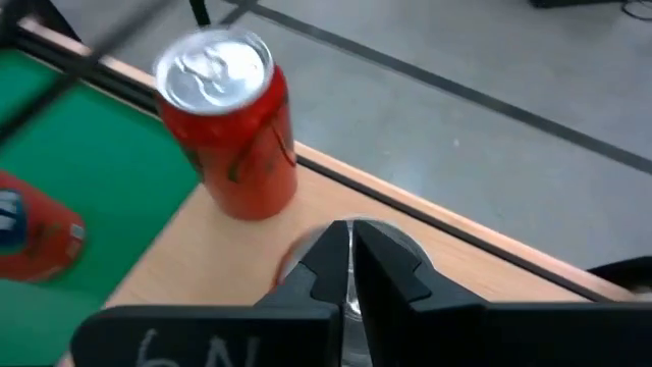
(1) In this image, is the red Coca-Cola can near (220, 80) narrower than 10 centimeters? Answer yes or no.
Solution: yes
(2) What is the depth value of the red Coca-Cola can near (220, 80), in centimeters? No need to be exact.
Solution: 15 centimeters
